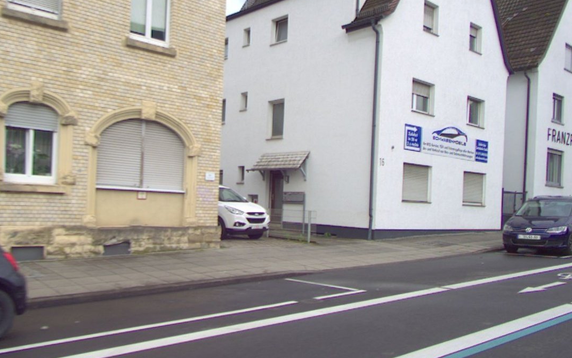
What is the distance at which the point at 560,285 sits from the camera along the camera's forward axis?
10.3 metres

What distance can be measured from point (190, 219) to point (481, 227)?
1510 cm

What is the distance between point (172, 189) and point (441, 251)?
8.41m

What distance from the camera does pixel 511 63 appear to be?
2560 centimetres

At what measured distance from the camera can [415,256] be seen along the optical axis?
14934mm

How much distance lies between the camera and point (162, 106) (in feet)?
40.5

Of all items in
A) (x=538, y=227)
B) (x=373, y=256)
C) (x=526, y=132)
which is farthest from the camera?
(x=526, y=132)

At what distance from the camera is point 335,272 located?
11553 mm

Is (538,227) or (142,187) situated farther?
(538,227)

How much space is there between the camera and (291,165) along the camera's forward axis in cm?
2032

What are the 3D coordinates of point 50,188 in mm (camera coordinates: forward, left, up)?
(10261, 4810, -168)

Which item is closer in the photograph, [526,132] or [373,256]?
[373,256]

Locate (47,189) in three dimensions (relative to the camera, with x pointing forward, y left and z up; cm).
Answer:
(1021, 486, -20)

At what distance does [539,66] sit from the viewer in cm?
2837

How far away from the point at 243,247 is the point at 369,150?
7.04 meters

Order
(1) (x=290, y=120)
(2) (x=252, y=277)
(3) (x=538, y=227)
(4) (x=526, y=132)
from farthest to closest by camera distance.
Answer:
1. (4) (x=526, y=132)
2. (1) (x=290, y=120)
3. (3) (x=538, y=227)
4. (2) (x=252, y=277)

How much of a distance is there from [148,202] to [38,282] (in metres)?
4.56

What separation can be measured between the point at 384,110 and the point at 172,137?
332 inches

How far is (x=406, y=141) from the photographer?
19665 millimetres

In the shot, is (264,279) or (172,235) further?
(172,235)

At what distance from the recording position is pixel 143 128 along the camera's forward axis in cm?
1215

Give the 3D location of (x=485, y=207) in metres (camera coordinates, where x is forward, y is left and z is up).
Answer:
(24.06, -8.26, -1.18)

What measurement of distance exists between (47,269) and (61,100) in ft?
11.6
